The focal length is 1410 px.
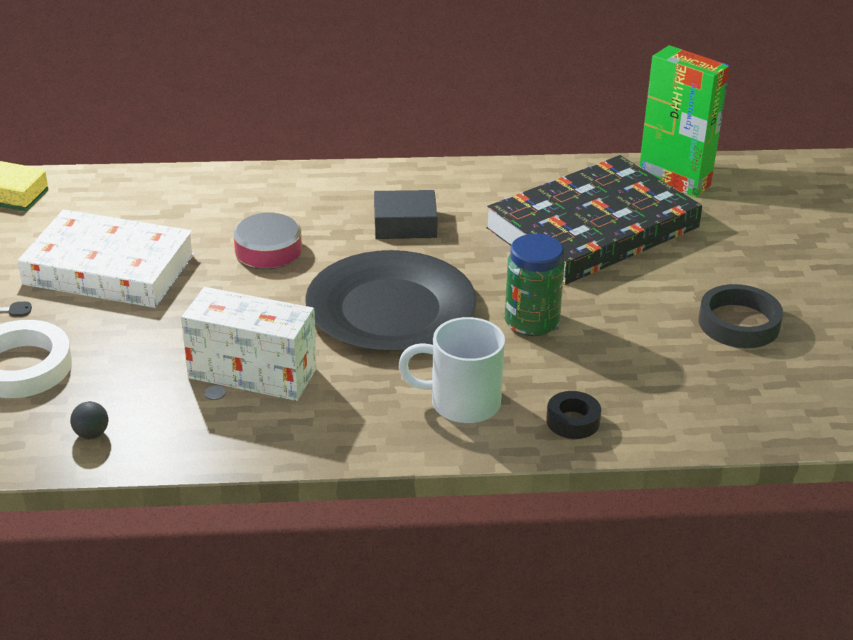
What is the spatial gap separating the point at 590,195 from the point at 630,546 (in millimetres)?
692

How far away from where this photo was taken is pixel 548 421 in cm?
151.9

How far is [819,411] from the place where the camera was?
1550 mm

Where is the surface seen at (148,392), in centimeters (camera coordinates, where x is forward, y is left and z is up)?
(156.0, 30.8, -8.0)

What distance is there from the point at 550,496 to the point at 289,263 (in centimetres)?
80.4

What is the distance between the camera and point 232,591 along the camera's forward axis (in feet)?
7.17

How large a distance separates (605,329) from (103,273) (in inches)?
23.64

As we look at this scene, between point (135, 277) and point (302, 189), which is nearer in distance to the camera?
point (135, 277)

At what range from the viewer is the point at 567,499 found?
236.0cm

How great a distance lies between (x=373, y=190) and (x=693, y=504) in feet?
2.74

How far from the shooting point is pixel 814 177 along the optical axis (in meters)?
1.95

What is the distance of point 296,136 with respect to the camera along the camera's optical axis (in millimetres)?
3340

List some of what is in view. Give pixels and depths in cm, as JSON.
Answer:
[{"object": "coin", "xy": [215, 392], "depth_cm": 155.7}, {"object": "book", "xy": [106, 258], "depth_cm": 170.7}]

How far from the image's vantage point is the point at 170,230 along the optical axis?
69.28 inches

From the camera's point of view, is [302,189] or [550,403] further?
[302,189]

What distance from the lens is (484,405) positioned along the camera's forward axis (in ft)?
4.97

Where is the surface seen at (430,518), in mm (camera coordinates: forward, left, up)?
(2319, -6, -327)

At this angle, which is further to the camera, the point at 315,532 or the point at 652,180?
the point at 315,532
